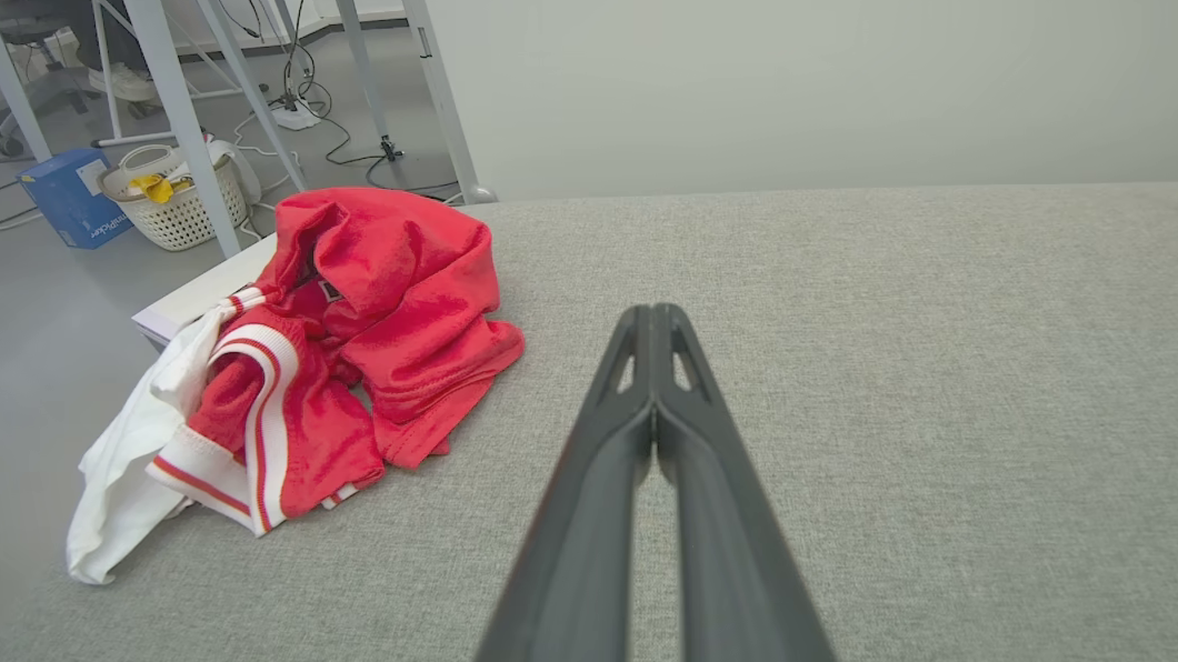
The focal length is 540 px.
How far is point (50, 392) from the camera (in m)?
0.814
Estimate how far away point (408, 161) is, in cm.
132.3
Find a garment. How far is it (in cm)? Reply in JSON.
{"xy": [379, 290], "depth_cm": 24.7}
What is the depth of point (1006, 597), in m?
0.184
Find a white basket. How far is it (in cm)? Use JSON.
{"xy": [171, 221], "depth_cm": 102.8}
